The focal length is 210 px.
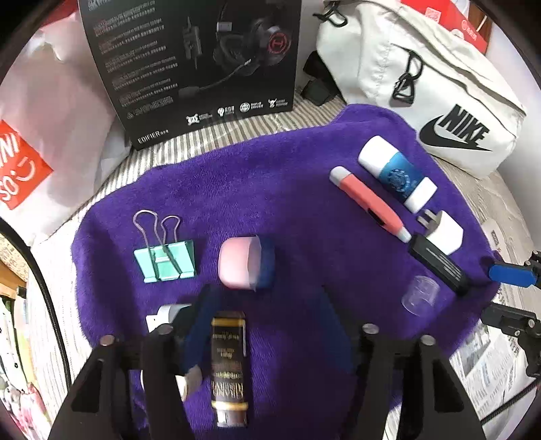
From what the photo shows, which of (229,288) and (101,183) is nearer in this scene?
(229,288)

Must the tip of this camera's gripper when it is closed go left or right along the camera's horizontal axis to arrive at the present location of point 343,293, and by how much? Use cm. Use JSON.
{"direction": "right", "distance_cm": 5.3}

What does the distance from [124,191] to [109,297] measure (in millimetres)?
82

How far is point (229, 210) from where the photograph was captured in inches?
6.36

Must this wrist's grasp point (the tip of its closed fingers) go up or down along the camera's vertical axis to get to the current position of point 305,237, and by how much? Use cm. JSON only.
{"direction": "up", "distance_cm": 3.3}

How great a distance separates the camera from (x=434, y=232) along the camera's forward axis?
0.13 metres

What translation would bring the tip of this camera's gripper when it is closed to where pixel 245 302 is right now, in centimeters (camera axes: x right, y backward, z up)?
(-1.4, -0.1, -1.0)

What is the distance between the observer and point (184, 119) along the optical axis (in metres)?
0.20

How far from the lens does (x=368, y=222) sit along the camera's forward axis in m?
0.16

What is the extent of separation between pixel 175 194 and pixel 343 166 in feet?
0.50

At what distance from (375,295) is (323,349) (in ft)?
0.18

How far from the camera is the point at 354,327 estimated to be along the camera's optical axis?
0.244 feet

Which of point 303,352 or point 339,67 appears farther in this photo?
point 339,67

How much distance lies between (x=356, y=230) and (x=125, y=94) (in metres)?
0.26

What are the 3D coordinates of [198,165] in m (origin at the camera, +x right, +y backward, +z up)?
(-0.053, -0.147, 0.054)

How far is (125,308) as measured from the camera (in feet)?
0.39

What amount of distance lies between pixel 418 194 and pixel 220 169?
6.43 inches

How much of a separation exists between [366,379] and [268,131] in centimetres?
23.5

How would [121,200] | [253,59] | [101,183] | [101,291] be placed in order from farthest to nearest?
[101,183] → [253,59] → [121,200] → [101,291]

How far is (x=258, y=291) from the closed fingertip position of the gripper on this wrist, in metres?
0.007

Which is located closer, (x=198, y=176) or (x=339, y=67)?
(x=198, y=176)

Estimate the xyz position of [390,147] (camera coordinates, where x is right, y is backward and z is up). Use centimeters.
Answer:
(11.1, -15.2, 7.9)

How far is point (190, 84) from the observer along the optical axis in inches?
6.44

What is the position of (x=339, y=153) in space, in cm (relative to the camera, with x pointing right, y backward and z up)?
(6.9, -17.8, 7.8)

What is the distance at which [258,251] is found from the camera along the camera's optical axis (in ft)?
0.42

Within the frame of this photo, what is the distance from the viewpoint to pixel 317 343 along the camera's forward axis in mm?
119

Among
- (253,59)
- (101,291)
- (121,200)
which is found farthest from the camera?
(253,59)
